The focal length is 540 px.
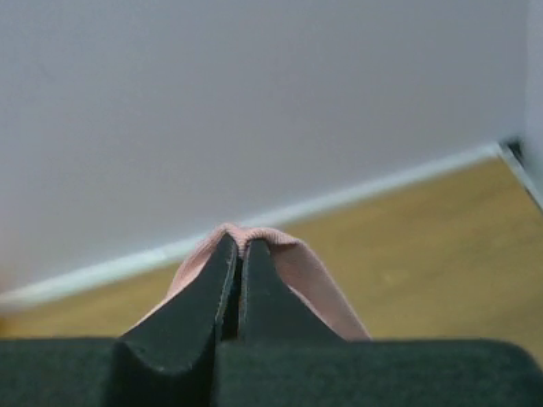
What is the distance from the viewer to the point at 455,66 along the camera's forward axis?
655 millimetres

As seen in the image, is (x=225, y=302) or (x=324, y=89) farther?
(x=324, y=89)

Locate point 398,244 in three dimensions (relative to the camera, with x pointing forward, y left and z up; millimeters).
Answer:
(695, -162, -52)

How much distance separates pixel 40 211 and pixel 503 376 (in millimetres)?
767

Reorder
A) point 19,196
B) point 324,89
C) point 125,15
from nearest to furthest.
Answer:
point 125,15
point 324,89
point 19,196

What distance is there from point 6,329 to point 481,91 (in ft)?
2.446

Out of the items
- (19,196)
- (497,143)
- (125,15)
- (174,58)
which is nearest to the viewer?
(125,15)

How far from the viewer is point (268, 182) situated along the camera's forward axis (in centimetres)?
75.0

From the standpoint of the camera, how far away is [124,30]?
1.835 feet

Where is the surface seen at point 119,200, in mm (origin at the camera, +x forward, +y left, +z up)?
(733, 207, 4)

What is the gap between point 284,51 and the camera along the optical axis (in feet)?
1.986

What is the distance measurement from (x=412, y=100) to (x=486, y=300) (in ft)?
0.848

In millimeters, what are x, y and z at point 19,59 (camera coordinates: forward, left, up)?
(565, 271, 155)

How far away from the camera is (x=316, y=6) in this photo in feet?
1.870

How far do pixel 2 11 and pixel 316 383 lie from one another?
59.8 centimetres

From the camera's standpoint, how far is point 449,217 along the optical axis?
69.9cm

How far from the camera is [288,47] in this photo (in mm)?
602

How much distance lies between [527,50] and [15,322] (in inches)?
31.25

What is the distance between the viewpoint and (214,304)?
0.097 meters

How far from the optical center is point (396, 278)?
664 mm

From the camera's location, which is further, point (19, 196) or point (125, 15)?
point (19, 196)

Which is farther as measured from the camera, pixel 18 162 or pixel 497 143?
pixel 497 143

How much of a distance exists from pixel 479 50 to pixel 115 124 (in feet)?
1.471
